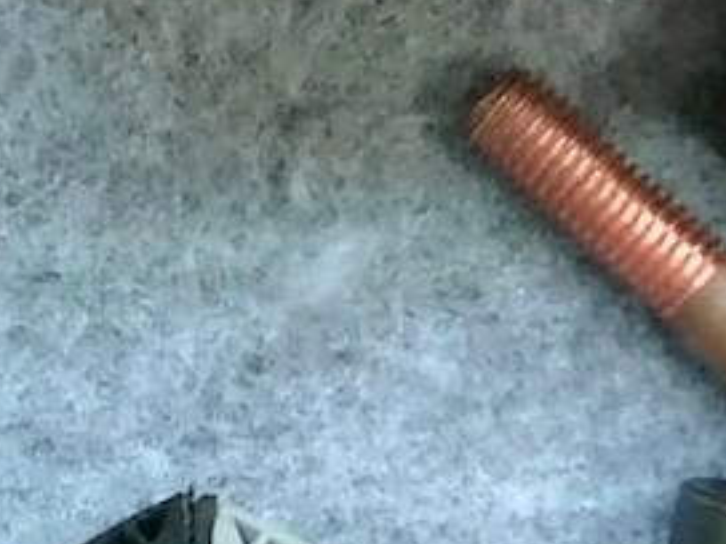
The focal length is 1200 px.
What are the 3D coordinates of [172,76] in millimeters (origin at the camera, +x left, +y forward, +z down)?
(21, 134, -22)

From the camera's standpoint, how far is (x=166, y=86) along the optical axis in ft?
0.440

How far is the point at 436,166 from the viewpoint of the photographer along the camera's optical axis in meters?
0.134

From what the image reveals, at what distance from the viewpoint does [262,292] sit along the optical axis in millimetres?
134

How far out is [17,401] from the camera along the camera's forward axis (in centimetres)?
13.4

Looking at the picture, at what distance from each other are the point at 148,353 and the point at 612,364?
2.02 inches

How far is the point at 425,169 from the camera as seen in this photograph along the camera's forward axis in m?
0.134

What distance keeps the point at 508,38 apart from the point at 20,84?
54mm

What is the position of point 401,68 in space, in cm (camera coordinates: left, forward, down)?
(-0.4, 13.4, -2.2)

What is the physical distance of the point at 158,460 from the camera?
0.134 metres

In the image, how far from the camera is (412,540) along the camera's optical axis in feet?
0.440

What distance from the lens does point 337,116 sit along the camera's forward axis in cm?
13.4

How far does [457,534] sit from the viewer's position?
0.134m

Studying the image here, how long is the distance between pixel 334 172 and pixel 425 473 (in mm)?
35

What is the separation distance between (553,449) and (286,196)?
1.60 inches

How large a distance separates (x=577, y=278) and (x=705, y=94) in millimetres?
24

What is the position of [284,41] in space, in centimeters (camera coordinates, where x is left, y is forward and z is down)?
(0.9, 13.4, -2.5)

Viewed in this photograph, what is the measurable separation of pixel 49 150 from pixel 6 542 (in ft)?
0.147
